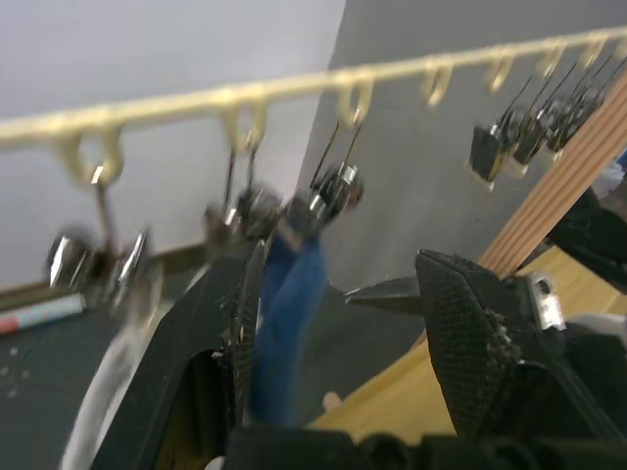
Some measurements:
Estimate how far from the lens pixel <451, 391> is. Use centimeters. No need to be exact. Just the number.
8

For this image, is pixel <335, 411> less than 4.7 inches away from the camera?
No

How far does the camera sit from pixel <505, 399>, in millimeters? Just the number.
65

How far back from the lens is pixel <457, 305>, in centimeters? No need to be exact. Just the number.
8

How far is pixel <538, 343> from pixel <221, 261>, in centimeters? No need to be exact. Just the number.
6

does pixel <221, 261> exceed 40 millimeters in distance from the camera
Yes

